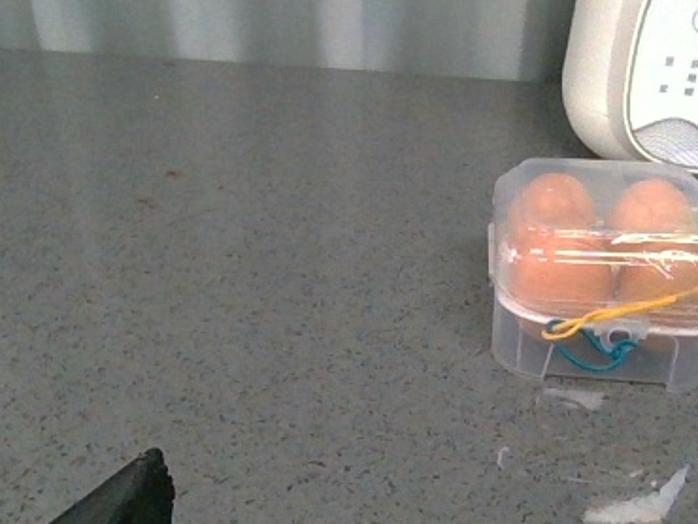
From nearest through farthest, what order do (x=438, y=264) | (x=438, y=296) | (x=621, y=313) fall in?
(x=621, y=313) < (x=438, y=296) < (x=438, y=264)

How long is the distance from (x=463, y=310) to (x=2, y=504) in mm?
208

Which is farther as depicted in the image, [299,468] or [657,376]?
[657,376]

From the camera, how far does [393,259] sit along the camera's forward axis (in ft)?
1.33

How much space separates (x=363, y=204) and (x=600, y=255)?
0.20m

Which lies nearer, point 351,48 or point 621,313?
point 621,313

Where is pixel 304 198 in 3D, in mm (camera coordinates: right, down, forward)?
(-27, -39, 476)

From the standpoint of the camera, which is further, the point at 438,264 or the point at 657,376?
the point at 438,264

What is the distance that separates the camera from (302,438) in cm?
28.0

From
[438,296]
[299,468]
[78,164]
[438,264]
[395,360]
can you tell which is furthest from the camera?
[78,164]

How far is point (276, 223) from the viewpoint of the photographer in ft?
1.46

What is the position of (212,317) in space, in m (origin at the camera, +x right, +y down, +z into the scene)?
(-0.063, 0.026, 0.355)

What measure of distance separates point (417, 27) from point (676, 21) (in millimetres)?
336

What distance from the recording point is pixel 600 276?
0.951 feet

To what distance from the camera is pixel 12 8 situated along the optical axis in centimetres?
78.9

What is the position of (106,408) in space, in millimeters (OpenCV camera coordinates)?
(-94, 57, 296)

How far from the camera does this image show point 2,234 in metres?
0.43

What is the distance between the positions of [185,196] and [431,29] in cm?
36.2

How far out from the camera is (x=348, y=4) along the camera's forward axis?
737 millimetres

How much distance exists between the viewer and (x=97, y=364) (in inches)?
12.68

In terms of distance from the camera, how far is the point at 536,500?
250mm

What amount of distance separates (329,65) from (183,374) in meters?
0.51

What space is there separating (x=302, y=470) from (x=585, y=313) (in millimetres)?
125
